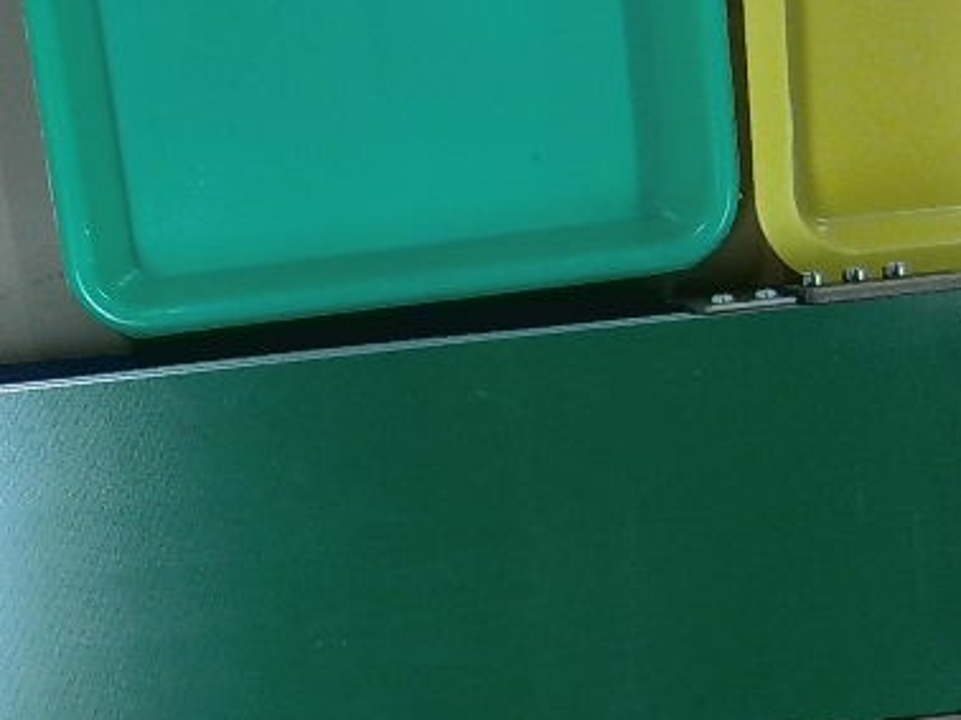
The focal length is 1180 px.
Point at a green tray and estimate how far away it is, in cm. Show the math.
Pixel: (380, 49)
Opposite edges: (35, 67), (724, 11)
Size in pixels = √((724 − 35)² + (67 − 11)²) = 691 px
True size ≈ 25.1 cm
Depth = focal length × true size / size in pixels = 1180 × 25.1 / 691 = 42.9 cm
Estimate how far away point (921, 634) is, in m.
0.413
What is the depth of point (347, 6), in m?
0.450
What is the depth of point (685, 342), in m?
0.400
